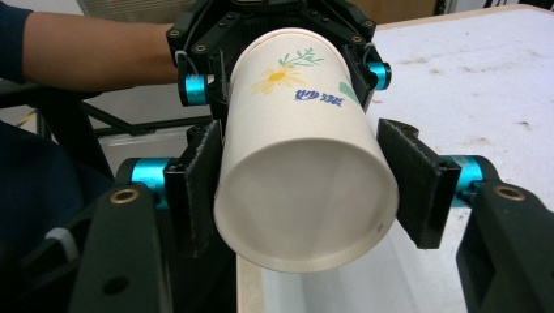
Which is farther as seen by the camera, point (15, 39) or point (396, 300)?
point (15, 39)

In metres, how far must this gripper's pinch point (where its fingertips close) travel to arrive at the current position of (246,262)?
0.11

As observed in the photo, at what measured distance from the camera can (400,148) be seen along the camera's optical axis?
84mm

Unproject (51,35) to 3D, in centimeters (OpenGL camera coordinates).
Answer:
(-24.8, 13.3, -31.0)

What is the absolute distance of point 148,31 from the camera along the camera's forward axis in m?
0.31

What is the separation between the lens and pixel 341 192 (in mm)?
75

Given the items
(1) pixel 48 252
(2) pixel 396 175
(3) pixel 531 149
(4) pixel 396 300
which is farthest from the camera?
(3) pixel 531 149

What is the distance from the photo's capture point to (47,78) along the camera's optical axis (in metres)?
0.33

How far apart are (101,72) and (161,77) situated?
0.07 m

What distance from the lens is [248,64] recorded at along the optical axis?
0.374 feet

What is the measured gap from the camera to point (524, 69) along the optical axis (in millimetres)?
340

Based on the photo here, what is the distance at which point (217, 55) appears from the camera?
143 mm

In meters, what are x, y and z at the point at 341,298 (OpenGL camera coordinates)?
(0.038, -0.084, -0.167)

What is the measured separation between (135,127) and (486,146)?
4.699 ft

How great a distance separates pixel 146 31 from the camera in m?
0.31

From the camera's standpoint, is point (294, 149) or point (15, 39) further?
point (15, 39)

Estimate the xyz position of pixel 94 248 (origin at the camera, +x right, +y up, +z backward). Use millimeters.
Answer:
(-34, -17, -53)

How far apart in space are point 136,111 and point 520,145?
1700 millimetres

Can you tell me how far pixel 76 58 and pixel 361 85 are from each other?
0.33 m

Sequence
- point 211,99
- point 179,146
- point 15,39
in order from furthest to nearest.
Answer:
point 179,146 → point 15,39 → point 211,99

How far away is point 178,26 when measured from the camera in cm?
16.1

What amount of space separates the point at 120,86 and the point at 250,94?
319 mm

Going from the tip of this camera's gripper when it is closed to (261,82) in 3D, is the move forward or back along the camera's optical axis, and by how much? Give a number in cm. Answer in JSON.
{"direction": "back", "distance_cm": 1.9}

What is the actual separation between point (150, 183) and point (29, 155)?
1.061 feet

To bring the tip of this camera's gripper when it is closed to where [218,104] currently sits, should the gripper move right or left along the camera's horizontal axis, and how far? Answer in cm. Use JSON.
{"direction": "left", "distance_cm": 3.5}

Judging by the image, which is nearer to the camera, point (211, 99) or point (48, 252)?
point (48, 252)

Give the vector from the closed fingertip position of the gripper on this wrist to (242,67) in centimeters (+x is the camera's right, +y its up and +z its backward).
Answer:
(-2.4, 4.5, -1.0)
